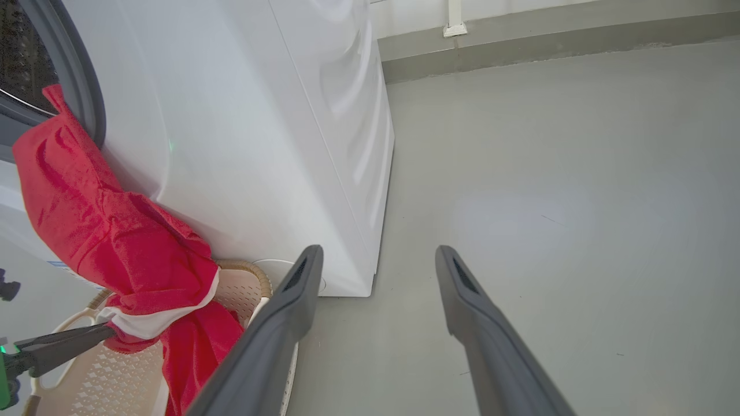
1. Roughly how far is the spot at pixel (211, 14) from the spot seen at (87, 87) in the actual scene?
I'd say 156 millimeters.
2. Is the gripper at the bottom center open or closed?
It is open.
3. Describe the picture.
A robot gripper is seen over a grey floor beside a white washing machine, while another gripper at the left holds a red and white cloth between the machine's opening and a beige basket.
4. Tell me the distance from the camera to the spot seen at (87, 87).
It's roughly 213 millimeters from the lens.
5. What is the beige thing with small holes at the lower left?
It is a plastic laundry basket.
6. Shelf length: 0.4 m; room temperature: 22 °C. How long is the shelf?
0.4 m
